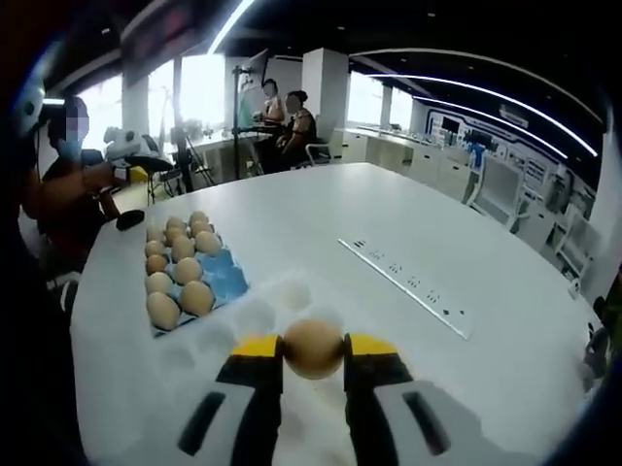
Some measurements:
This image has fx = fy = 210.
Query: Next: depth of point (207, 219) minus depth of point (170, 281).
A: 14 centimetres B: 25 centimetres C: 8 centimetres D: 45 centimetres
Result: A: 14 centimetres
Query: Find the distance between point (174, 97) and the camera.
A: 32 centimetres B: 114 centimetres C: 49 centimetres D: 75 centimetres
Result: C: 49 centimetres
Query: Where along the depth axis is point (207, 94), counting from the camera?
A: 286 centimetres B: 454 centimetres C: 720 centimetres
Result: A: 286 centimetres
Query: closer to camera: point (309, 128) or point (453, 296)?
A: point (453, 296) B: point (309, 128)
Result: A: point (453, 296)
Query: Work out how far point (385, 330) is from the camera's viewpoint.
A: 41 centimetres B: 23 centimetres
Result: B: 23 centimetres
Query: Let me check the distance from point (385, 330) to point (453, 296).
A: 10 centimetres B: 15 centimetres C: 23 centimetres D: 6 centimetres
Result: B: 15 centimetres
Query: how far away is point (170, 281) from point (207, 219)
A: 5 centimetres B: 17 centimetres C: 9 centimetres D: 32 centimetres
Result: B: 17 centimetres
Query: Report the point-to-point distance between point (309, 128) and point (174, 97).
A: 68 centimetres B: 157 centimetres C: 103 centimetres D: 45 centimetres
Result: B: 157 centimetres
